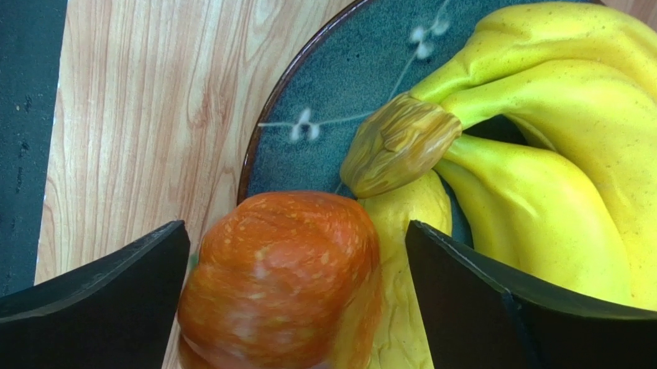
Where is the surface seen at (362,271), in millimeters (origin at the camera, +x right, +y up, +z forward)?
(10, -26, 123)

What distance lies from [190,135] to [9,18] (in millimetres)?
82

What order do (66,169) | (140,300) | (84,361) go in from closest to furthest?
(84,361), (140,300), (66,169)

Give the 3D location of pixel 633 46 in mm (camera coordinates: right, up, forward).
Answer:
(97, 44, 134)

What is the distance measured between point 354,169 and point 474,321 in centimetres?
6.7

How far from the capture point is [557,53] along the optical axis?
0.14m

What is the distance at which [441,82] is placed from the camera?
14.6 cm

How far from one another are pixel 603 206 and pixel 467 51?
0.07 meters

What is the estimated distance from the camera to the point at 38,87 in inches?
6.10

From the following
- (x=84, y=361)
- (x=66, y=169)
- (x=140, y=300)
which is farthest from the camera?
(x=66, y=169)

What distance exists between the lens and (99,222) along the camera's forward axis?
0.17 metres

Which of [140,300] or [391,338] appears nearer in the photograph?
[140,300]

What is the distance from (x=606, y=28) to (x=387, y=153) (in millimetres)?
79

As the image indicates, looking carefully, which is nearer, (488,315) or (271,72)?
(488,315)

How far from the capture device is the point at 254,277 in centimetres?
10.8

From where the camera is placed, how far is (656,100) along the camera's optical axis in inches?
5.32

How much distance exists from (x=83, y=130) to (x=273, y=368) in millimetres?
124

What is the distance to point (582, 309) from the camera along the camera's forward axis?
2.82 inches

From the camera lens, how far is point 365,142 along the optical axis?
14.9cm

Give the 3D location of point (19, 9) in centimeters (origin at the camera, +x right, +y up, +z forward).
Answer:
(-12.1, 6.9, 14.7)

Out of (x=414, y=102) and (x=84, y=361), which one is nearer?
(x=84, y=361)

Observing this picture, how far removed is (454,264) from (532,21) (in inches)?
3.41

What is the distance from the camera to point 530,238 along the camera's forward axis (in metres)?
0.15
